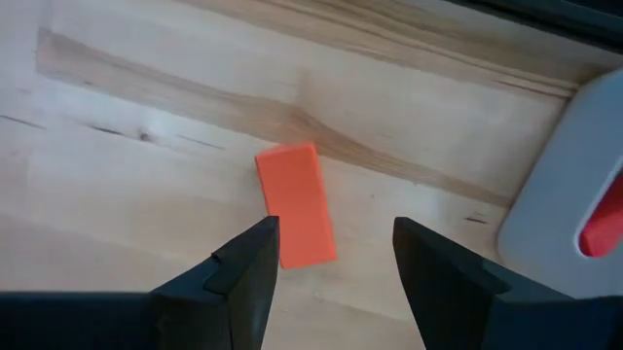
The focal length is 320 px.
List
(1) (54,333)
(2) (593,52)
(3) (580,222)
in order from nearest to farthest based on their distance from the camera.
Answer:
(1) (54,333) → (3) (580,222) → (2) (593,52)

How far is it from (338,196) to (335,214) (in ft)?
0.035

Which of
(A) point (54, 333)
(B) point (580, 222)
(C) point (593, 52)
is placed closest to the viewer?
(A) point (54, 333)

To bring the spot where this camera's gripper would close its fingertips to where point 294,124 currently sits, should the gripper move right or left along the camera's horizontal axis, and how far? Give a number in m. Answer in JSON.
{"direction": "left", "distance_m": 0.021}

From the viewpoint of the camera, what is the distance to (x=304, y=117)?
0.568 ft

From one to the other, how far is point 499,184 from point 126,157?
215 millimetres

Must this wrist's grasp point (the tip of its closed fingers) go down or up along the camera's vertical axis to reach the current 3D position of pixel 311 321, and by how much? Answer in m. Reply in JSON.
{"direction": "down", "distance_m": 0.073}

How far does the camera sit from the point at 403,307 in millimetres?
197

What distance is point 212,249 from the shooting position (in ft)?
0.627

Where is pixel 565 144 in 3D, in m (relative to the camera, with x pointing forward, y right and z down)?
(0.160, 0.129, -0.017)

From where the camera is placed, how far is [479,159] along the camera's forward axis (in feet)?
0.579

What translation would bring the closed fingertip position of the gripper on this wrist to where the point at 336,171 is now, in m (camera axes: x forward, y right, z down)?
(0.070, 0.003, -0.023)

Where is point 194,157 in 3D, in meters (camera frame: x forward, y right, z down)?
(0.179, -0.068, -0.011)

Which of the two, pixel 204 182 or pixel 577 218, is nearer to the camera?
pixel 577 218

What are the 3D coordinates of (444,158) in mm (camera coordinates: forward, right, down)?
(177, 73, -11)

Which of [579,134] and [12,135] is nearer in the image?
[579,134]

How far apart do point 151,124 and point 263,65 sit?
7.1 centimetres

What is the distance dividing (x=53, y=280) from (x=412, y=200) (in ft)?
0.750

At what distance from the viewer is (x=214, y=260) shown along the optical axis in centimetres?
7.2

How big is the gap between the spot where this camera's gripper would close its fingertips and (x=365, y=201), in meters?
0.076

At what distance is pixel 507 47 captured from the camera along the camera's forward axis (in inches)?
6.44

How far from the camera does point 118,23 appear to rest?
164mm

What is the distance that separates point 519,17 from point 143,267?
0.254 metres

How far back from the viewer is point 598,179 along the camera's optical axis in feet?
0.435

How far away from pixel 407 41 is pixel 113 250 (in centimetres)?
21.0

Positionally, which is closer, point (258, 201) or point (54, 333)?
point (54, 333)

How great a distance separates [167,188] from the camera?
0.601ft
